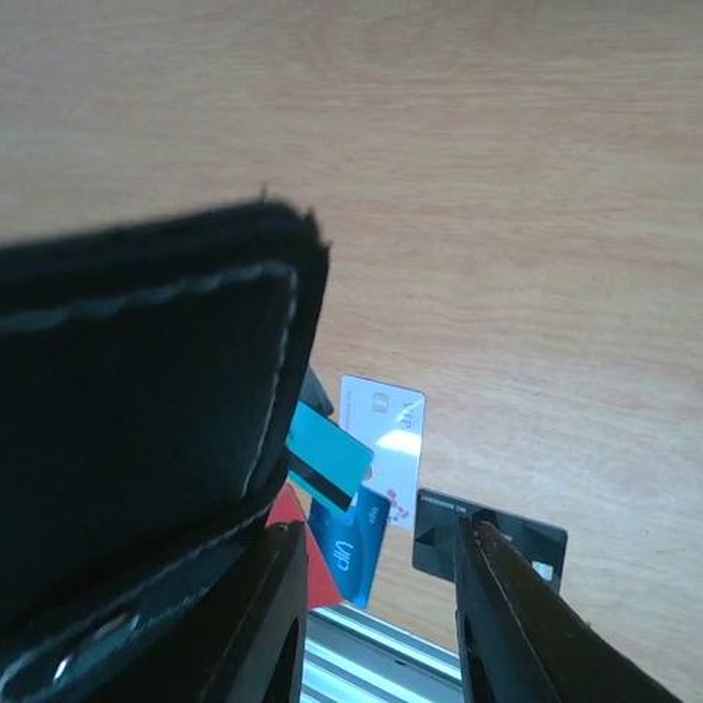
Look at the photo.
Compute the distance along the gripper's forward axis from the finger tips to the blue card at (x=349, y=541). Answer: Approx. 0.20 m
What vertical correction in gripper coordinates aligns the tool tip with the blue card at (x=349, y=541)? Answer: 0.20 m down
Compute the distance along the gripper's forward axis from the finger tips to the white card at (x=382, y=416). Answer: Approx. 0.21 m
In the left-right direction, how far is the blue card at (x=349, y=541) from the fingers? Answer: 0.02 m to the left
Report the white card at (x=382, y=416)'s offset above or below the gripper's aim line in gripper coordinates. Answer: 0.11 m down
